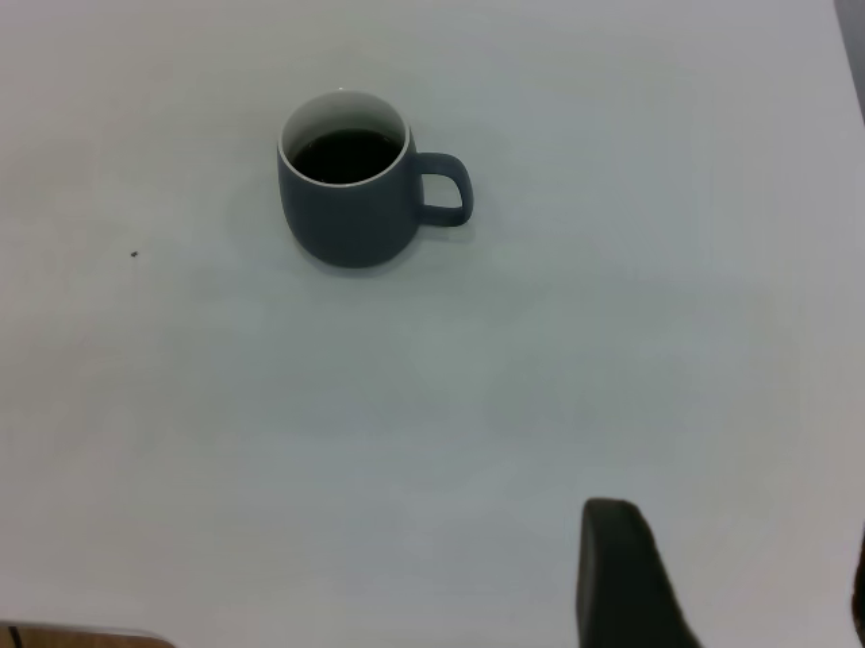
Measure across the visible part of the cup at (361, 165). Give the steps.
True size ≈ 11.4 cm
Edges: (327, 93), (402, 249)
Apparent size = √((402 - 327)² + (249 - 93)²) = 173 px
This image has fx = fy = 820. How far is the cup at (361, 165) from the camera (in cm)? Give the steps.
Distance from the camera = focal length · true size / apparent size = 820 · 11.4 / 173 = 54.0 cm
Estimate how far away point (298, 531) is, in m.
0.481
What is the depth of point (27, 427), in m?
0.510
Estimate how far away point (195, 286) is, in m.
0.564
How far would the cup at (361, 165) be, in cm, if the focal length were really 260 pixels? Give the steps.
Distance from the camera = focal length · true size / apparent size = 260 · 11.4 / 173 = 17.1 cm
